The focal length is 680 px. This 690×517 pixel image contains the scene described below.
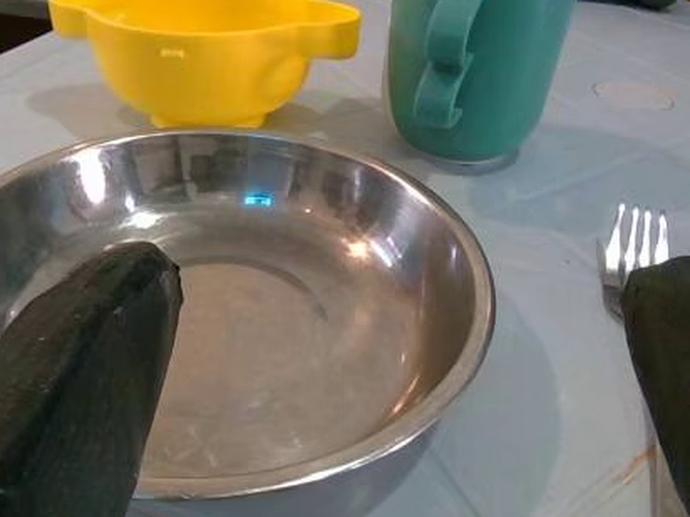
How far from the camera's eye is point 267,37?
0.909 feet

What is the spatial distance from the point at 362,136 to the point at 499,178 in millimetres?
71

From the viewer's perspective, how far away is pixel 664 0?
1.961 feet

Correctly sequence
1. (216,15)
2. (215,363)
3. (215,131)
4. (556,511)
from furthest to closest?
1. (216,15)
2. (215,131)
3. (215,363)
4. (556,511)

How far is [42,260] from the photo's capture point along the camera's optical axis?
217 mm

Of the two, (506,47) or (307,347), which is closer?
(307,347)

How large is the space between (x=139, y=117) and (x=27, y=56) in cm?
11.6

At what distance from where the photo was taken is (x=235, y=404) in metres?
0.189

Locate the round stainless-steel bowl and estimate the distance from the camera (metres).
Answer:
[201, 296], 0.223 metres

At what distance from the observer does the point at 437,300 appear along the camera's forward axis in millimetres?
214

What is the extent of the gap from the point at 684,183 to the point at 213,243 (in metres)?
0.229

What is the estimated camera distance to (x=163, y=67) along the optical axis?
0.922 ft

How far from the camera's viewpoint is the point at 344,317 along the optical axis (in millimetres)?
221

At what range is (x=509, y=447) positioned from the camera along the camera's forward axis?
0.185 meters

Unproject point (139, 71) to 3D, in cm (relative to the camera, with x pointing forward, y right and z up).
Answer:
(28.7, -8.8, 8.1)

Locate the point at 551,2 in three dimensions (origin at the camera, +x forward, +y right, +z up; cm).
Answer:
(26.4, 8.1, 10.0)

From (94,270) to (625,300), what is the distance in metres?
0.076

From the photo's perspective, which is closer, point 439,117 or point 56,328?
point 56,328
